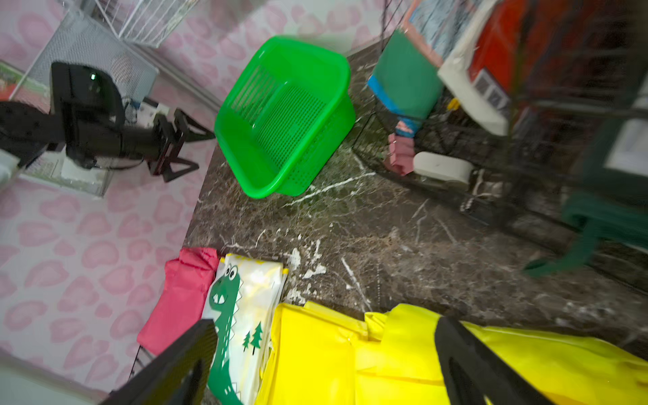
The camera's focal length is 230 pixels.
<question>How far sideways must you move the gripper to be aligned with the yellow sheet at <338, 359> (cm)?</question>
<answer>2.2 cm right</answer>
<question>In the image seen by the wrist camera, must the arm shift upward or downward to aim at the yellow sheet at <338, 359>?</question>
<answer>down</answer>
<question>Robot, how far forward along the gripper's axis is the yellow sheet at <338, 359> from your fingertips (cm)?</question>
<answer>11.9 cm</answer>
